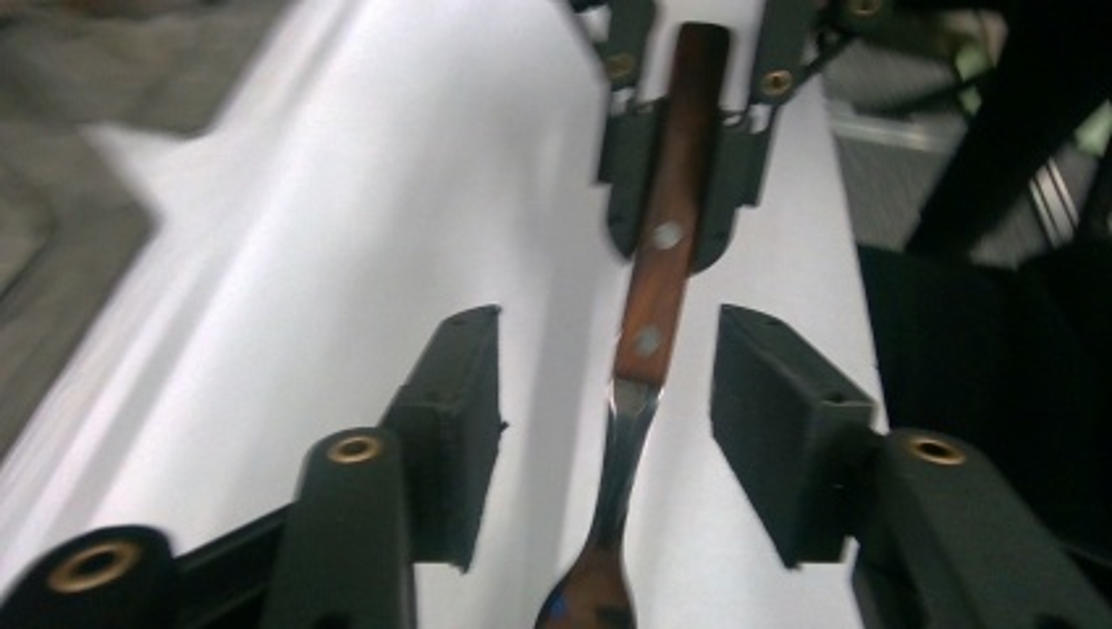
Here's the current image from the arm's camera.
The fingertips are 7.0 centimetres off the table.
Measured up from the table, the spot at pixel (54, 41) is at 0.0 centimetres.
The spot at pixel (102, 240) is 1.8 centimetres above the table.
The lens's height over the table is 17.1 centimetres.
